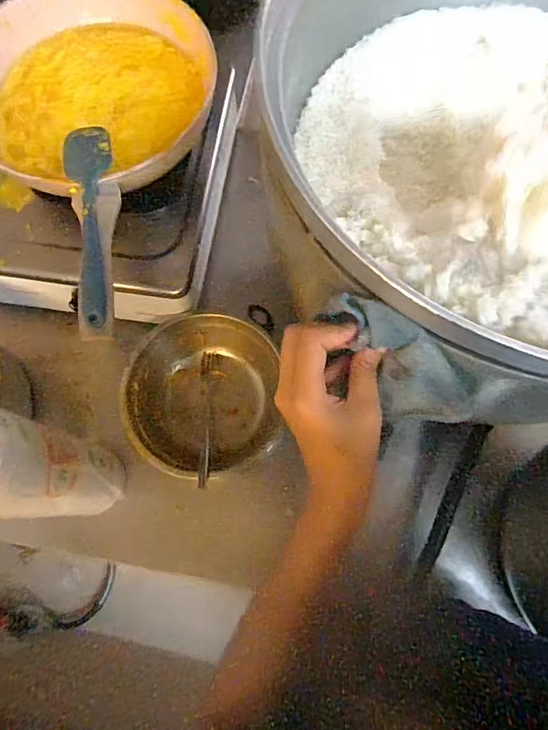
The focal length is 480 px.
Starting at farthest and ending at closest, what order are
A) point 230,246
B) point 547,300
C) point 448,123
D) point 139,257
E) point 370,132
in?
point 230,246
point 139,257
point 448,123
point 370,132
point 547,300

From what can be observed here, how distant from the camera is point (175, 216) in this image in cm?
61.0

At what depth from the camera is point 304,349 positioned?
302 millimetres

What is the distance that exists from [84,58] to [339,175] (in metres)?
0.41

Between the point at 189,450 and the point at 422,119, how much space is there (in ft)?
1.60

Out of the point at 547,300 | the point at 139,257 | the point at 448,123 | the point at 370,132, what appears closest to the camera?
the point at 547,300

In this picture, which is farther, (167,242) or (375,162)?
(167,242)

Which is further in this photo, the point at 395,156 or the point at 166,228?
the point at 166,228

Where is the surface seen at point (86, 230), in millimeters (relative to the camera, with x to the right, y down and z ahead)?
(-189, -136, 475)

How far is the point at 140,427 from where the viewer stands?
0.60 meters

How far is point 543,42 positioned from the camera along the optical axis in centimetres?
48.9

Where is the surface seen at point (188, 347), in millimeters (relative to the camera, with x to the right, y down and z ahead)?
(-119, -26, 654)

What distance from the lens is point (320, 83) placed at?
18.60 inches

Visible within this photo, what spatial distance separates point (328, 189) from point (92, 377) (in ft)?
1.44

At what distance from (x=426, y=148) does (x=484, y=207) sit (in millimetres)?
246

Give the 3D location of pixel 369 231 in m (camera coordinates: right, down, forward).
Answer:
(0.078, -0.110, 0.387)

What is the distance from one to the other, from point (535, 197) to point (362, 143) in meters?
0.20

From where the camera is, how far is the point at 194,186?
61.1 cm

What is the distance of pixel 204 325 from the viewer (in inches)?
26.04

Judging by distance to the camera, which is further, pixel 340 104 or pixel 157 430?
pixel 157 430

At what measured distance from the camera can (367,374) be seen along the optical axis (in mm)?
326

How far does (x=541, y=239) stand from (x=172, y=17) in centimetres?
54.0

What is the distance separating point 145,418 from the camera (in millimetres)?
613
